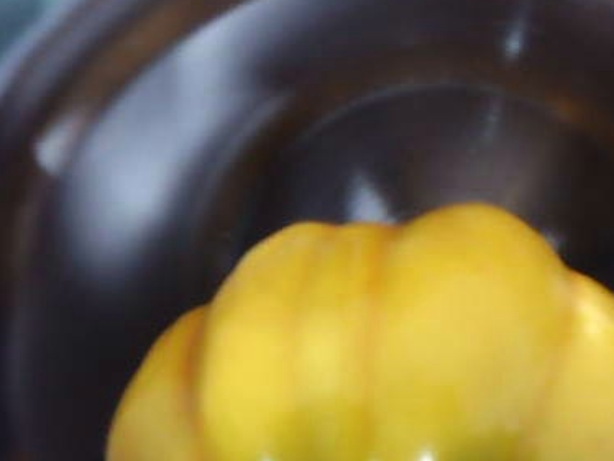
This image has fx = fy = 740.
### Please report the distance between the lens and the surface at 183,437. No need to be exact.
From the lens, the surface at 183,437 is about 3 in away.

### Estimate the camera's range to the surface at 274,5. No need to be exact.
Looking through the camera, the surface at 274,5 is about 6 in away.

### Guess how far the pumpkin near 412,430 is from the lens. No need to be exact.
In camera coordinates, the pumpkin near 412,430 has a depth of 3 in.

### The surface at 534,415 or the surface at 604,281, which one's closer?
From the camera's viewpoint, the closer of the surface at 604,281 and the surface at 534,415 is the surface at 534,415.

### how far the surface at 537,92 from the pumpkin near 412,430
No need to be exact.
In the real scene, the surface at 537,92 and the pumpkin near 412,430 are separated by 4 in, point to point.

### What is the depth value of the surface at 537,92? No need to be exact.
Seen from the camera, the surface at 537,92 lies at a depth of 6 in.

